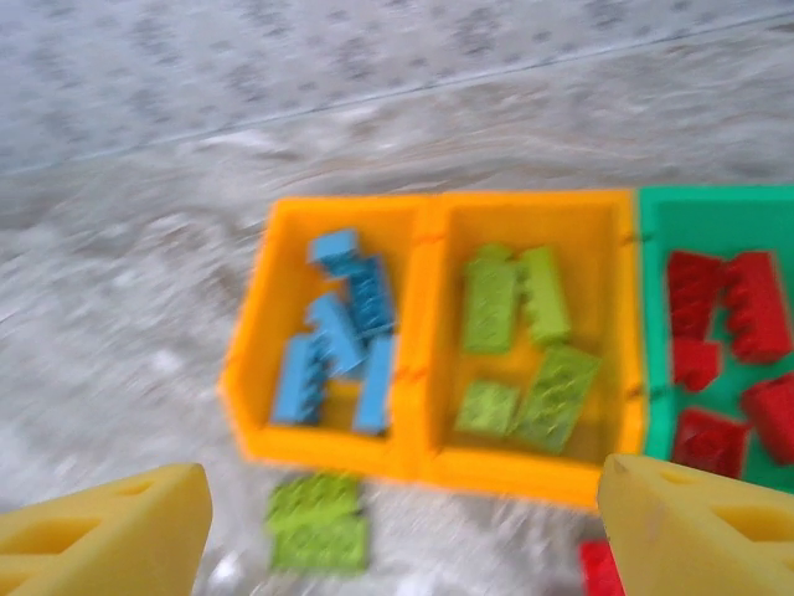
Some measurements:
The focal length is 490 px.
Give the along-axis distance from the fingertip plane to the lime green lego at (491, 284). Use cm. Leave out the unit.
23.4

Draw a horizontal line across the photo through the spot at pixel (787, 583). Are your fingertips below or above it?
above

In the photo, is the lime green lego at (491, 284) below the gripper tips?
no

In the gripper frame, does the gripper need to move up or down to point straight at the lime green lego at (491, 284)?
down

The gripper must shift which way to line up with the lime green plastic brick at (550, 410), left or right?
right

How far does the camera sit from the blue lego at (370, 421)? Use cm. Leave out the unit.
31.2

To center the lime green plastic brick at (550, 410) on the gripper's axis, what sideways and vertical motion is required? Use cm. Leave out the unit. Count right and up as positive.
[9.2, -11.6]

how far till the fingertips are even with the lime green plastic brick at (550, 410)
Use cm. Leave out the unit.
16.9

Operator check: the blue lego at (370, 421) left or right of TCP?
left

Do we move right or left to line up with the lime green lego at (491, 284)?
right

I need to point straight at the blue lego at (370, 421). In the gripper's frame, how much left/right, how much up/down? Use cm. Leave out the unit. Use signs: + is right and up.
[-1.9, -13.3]

